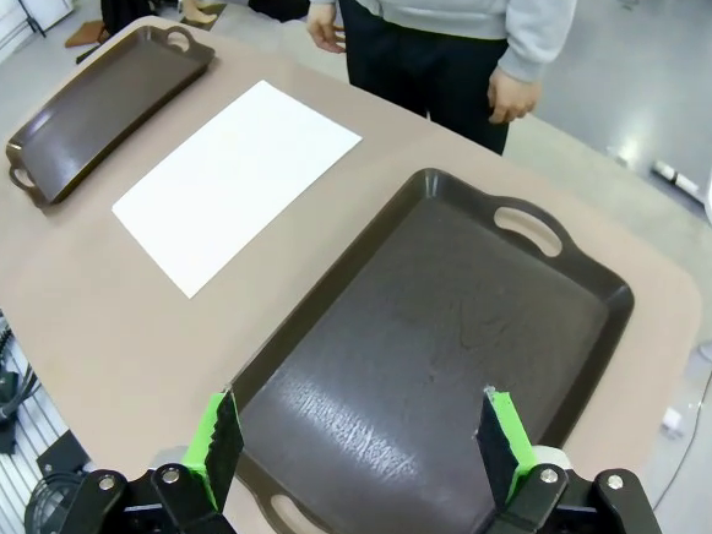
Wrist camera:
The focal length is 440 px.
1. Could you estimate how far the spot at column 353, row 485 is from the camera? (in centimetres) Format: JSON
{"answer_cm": 37.6}
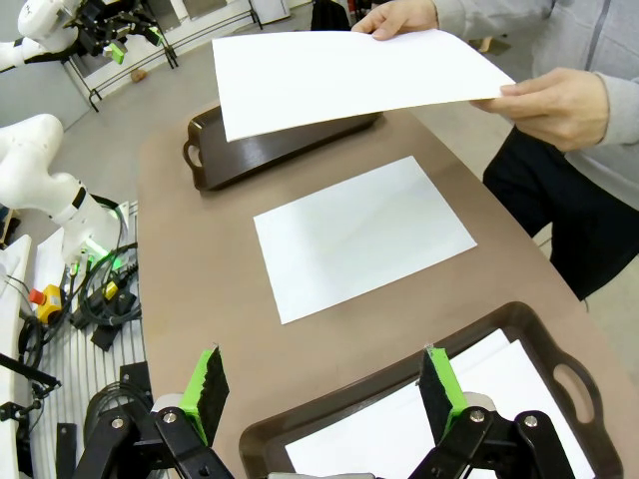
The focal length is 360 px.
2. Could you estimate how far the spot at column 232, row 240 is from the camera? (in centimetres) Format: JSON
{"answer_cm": 58.9}
